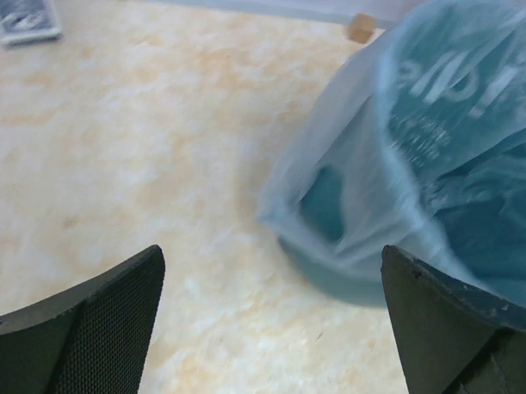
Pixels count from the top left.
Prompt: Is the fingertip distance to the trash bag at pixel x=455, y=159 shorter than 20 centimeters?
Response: no

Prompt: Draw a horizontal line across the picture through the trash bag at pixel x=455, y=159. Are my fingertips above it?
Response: no

